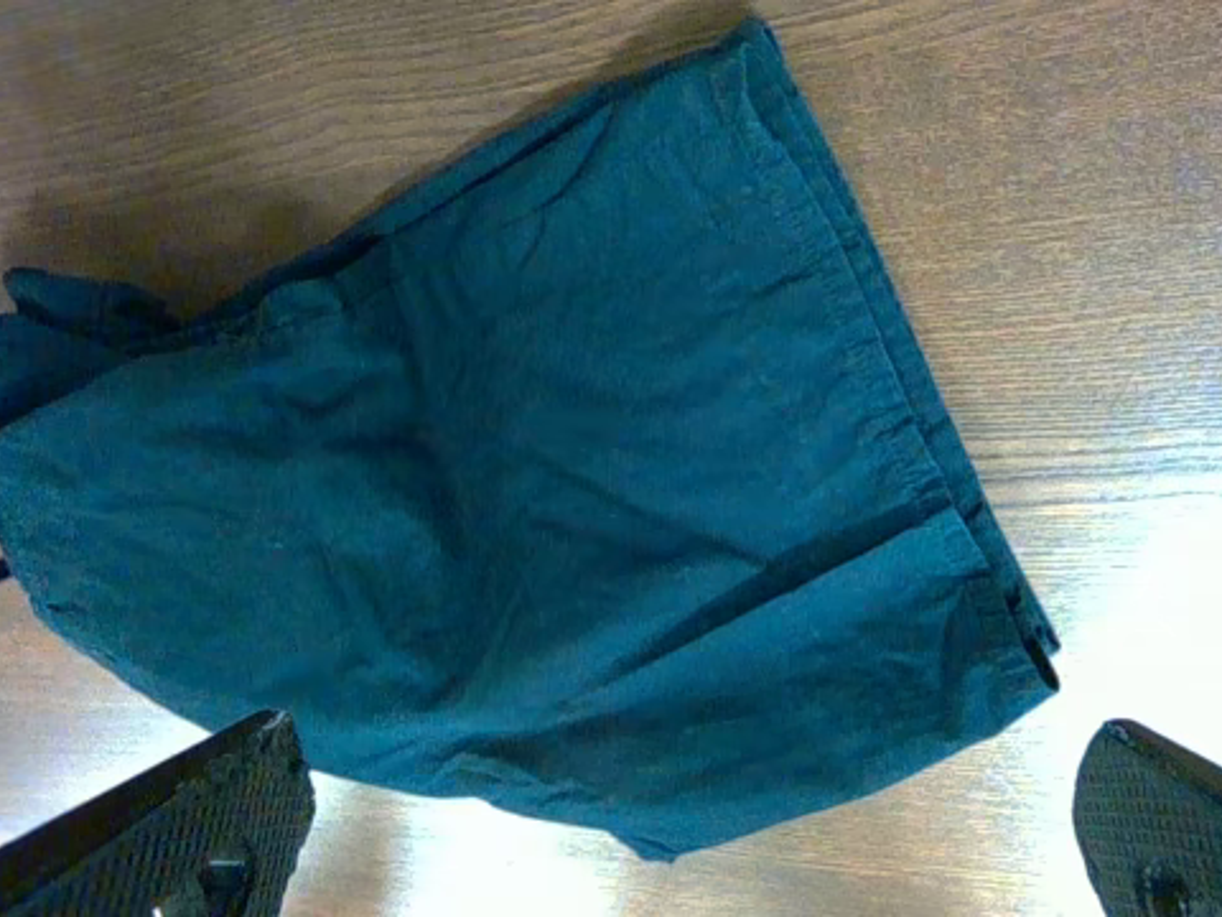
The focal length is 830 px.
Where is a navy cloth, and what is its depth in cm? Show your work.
Position in the image: (523, 505)
Edges: (384, 210), (593, 825)
Span in the image = sqrt((593 - 384)^2 + (825 - 210)^2) = 650 px
True span ≈ 29.9 cm
Depth = focal length * true span / span in the image = 830 * 29.9 / 650 = 38.2 cm
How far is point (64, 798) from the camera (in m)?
0.538
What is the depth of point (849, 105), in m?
0.295
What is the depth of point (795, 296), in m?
0.316
